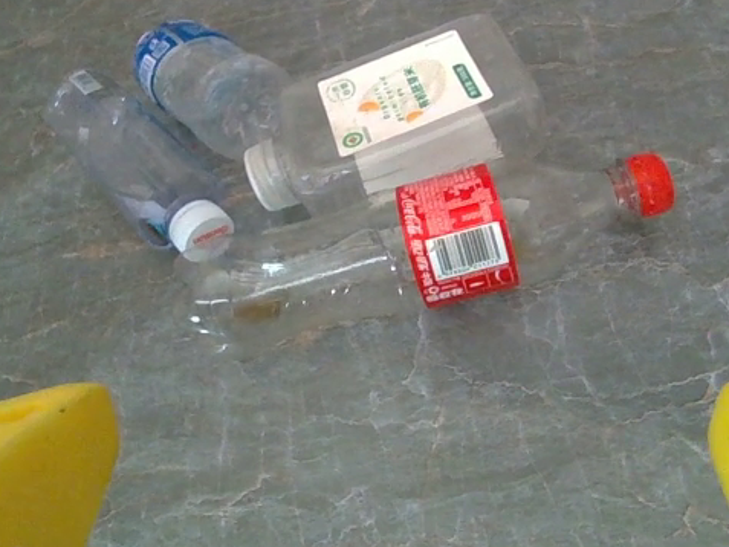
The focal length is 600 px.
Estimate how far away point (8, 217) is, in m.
0.416
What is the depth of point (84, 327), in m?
0.349
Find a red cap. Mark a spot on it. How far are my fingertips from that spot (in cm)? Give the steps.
Where the fingertips would meet: at (413, 410), depth: about 9.3 cm
Red cap: at (651, 174), depth: about 27.6 cm
Ahead = object depth - fingertip depth = 27.6 - 9.3 = 18.3 cm
Right of the fingertips: about 11.1 cm
Down from the fingertips: about -4.0 cm
Straight-line distance = sqrt(ahead^2 + right^2 + down^2) = sqrt(18.3^2 + 11.1^2 + (-4.0)^2) = 21.8 cm
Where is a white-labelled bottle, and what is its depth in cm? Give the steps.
Location: (443, 100)
Edge pixels: (245, 156), (530, 79)
Apparent size = sqrt((530 - 245)^2 + (156 - 79)^2) = 295 px
Real size: about 16.3 cm
Depth = focal length * real size / apparent size = 600 * 16.3 / 295 = 33.2 cm
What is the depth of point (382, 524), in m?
0.258
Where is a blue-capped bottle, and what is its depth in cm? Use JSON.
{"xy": [213, 84], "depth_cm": 33.7}
